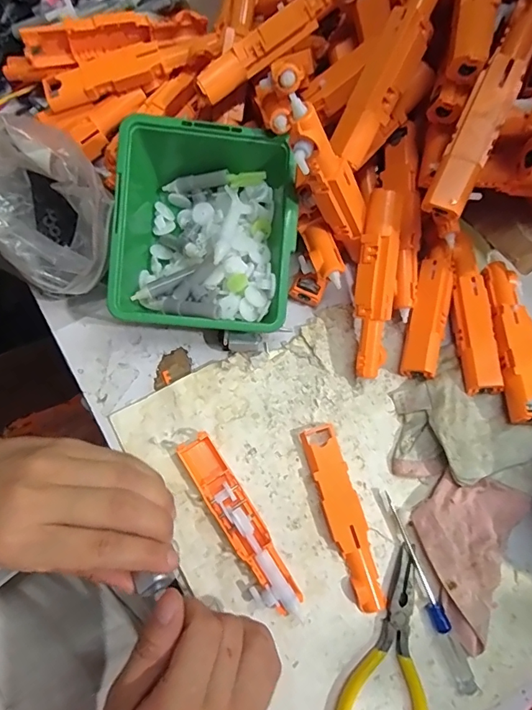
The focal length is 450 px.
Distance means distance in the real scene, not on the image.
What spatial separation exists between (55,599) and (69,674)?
5.5 cm

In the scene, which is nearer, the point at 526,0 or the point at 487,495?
the point at 526,0

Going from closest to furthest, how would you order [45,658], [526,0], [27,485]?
1. [27,485]
2. [526,0]
3. [45,658]

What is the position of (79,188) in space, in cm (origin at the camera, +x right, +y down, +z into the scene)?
(-11.4, -10.2, 28.3)

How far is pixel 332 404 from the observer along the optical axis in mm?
314

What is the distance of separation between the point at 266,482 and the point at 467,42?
0.274 meters

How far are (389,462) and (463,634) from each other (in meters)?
0.113

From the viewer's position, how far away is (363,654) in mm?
276

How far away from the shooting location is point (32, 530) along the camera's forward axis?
0.668ft

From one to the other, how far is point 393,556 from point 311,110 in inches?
10.62

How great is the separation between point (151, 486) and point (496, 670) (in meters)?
0.249

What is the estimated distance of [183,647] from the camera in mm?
205

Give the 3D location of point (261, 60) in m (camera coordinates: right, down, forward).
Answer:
(-0.003, -0.179, 0.283)

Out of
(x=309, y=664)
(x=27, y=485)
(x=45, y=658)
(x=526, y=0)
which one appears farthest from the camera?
(x=45, y=658)

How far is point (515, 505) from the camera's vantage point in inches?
11.38

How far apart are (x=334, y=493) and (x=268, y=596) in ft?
0.245

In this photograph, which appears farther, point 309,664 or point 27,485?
point 309,664

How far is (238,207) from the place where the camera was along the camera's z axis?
0.310 m

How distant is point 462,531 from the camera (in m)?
0.289

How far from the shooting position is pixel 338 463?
296 millimetres

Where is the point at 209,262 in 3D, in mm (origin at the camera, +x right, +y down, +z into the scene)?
(-36, -59, 293)

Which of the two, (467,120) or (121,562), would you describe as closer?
(121,562)

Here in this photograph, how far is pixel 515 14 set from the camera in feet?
0.789
